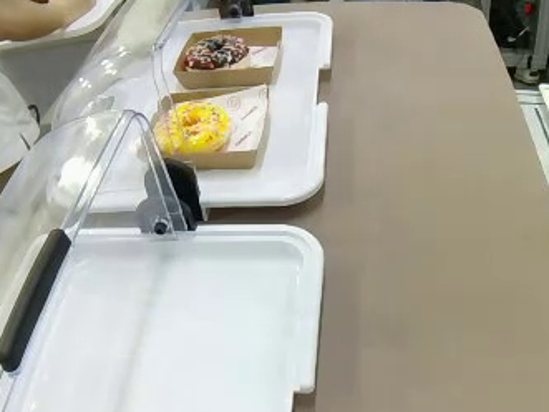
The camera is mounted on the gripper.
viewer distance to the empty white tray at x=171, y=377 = 48.2 cm
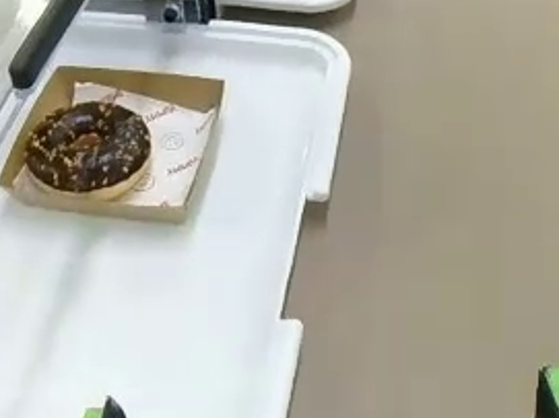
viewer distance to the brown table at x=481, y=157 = 56.7 cm
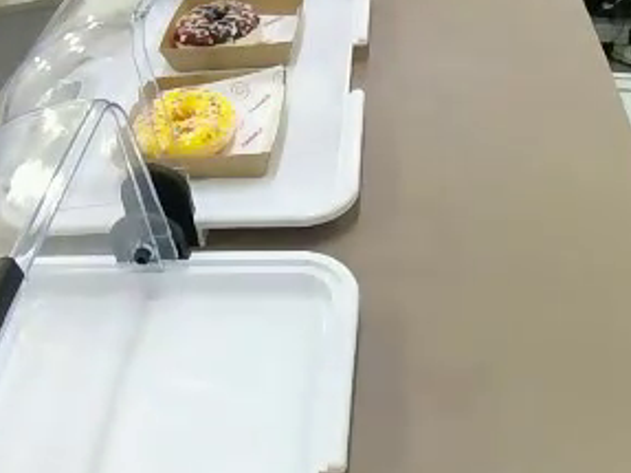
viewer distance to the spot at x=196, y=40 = 80.9 cm
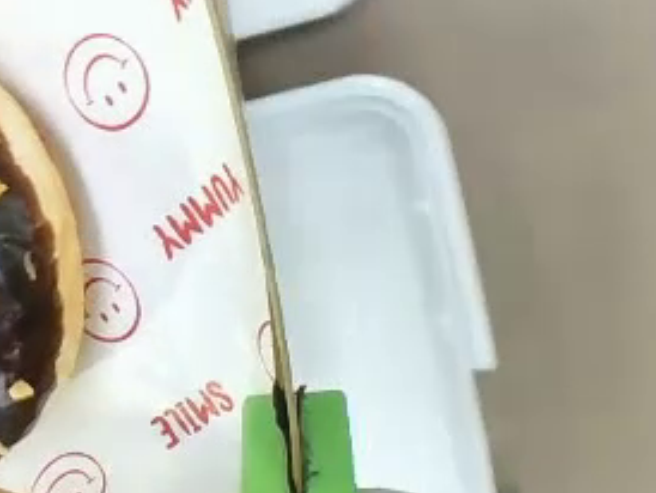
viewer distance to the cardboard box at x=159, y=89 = 14.9 cm
